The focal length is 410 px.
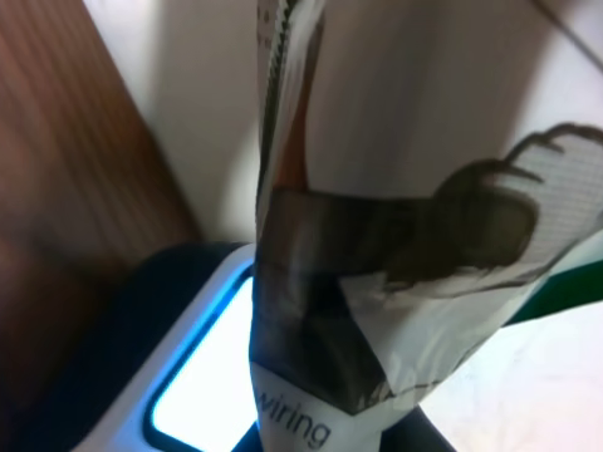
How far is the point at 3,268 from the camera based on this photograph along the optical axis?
17.7 cm

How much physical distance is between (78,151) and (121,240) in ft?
0.163

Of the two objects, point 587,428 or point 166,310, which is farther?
point 587,428

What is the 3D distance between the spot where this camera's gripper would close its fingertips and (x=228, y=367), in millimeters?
95

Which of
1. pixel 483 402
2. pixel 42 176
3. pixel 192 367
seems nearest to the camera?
pixel 192 367

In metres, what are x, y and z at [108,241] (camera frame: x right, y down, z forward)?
(-0.100, 0.008, 0.218)

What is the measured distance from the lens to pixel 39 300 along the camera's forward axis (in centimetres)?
18.8

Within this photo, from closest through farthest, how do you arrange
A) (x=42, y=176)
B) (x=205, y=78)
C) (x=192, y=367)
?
(x=192, y=367) → (x=42, y=176) → (x=205, y=78)

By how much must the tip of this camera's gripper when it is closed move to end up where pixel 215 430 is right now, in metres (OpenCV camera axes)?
(-0.043, 0.053, 0.082)

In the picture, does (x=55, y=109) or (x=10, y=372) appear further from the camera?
(x=55, y=109)

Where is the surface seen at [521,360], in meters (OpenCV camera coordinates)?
(0.129, 0.079, 0.229)

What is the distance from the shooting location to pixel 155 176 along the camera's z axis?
0.247m

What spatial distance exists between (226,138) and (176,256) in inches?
2.95

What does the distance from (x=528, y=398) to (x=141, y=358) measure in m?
0.225

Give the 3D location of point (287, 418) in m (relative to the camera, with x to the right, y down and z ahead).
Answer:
(-0.002, 0.029, 0.061)

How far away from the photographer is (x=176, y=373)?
159mm

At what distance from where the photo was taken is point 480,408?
260 mm

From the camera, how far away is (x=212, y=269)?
17.2cm

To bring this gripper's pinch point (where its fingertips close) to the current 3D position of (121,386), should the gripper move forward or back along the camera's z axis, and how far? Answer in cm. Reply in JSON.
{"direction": "forward", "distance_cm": 5.6}

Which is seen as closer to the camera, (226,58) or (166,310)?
(166,310)

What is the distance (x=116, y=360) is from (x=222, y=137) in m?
0.126

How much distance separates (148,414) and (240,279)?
0.060 meters

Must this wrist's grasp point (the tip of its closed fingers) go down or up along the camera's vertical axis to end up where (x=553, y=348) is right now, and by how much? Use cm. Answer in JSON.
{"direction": "down", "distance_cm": 3.4}

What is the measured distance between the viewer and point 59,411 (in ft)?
0.536

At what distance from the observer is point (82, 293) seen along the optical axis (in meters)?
0.204

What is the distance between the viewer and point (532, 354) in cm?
22.4

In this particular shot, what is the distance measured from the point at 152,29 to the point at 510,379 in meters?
0.283
